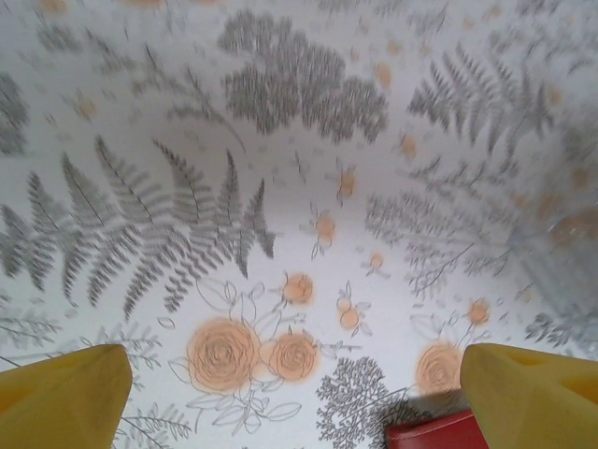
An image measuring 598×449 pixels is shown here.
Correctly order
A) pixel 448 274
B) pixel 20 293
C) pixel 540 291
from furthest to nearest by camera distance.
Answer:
pixel 540 291, pixel 448 274, pixel 20 293

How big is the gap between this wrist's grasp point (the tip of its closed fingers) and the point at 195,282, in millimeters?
129

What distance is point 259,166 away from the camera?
0.232m

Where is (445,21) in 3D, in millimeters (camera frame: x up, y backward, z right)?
(174, -310, 123)

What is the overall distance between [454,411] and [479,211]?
0.146 meters

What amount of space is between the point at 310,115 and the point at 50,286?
0.184m

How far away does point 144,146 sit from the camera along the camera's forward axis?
0.212 meters

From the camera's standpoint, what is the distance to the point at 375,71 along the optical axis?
0.904ft

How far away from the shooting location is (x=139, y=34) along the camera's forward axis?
0.732 ft

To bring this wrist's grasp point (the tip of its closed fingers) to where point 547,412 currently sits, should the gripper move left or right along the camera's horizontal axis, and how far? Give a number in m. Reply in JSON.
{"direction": "right", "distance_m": 0.047}

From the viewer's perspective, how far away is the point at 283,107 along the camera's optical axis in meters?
0.245

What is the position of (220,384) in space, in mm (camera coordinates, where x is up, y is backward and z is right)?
(-89, -201, -45)

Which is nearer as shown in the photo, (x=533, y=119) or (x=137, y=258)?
(x=137, y=258)

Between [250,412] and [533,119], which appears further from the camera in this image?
[533,119]

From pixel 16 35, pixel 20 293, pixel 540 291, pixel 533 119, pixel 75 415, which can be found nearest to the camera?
pixel 75 415

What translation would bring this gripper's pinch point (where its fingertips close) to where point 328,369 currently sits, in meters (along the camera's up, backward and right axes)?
(-0.054, -0.128, 0.014)

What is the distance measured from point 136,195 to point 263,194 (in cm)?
7.3

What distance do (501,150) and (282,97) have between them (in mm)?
190

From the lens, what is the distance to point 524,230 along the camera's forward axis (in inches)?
11.55

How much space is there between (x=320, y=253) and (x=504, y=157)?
0.612 feet

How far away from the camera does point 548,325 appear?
0.283 meters

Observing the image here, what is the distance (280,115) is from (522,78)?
23.9 cm

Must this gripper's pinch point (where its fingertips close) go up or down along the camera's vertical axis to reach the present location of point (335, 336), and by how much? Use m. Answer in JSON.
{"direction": "down", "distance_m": 0.035}

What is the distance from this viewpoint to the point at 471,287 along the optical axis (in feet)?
0.875

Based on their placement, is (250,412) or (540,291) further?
(540,291)

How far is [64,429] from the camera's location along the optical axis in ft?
0.231

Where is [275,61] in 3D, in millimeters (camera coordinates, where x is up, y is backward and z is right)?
(113, -250, -19)
